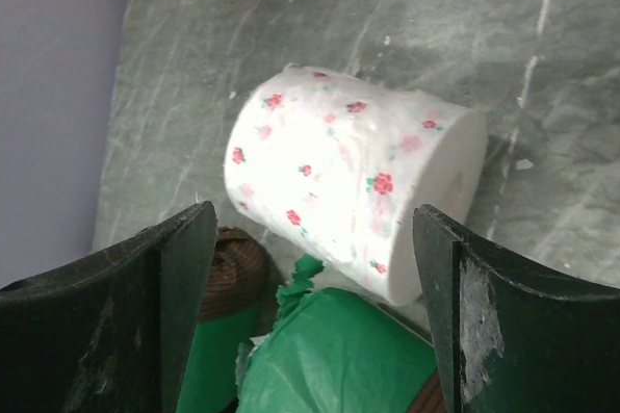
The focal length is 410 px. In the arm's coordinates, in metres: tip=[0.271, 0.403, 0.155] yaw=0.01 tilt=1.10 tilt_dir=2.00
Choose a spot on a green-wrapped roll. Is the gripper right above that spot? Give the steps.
Green-wrapped roll: pixel (333, 364)
Spot straight below the gripper: (378, 207)
Error right in the image ≈ -0.037 m
Error up in the image ≈ -0.082 m
Image right, in the arm's axes = (cos(yaw), sin(yaw)) = (cos(0.01), sin(0.01)) = (1.000, 0.010)
Image up, in the arm's axes = (-sin(yaw), cos(yaw)) = (-0.010, 1.000)
Move = error right × image right + error up × image up = -0.037 × (1.000, 0.010) + (-0.082) × (-0.010, 1.000) = (-0.036, -0.082) m
Target = tip + move = (0.271, 0.403) + (-0.036, -0.082) = (0.235, 0.321) m
Distance to move = √((-0.036)² + (-0.082)²) = 0.090 m
Lined up (within 0.02 m)? 0.090 ≥ 0.02, so no
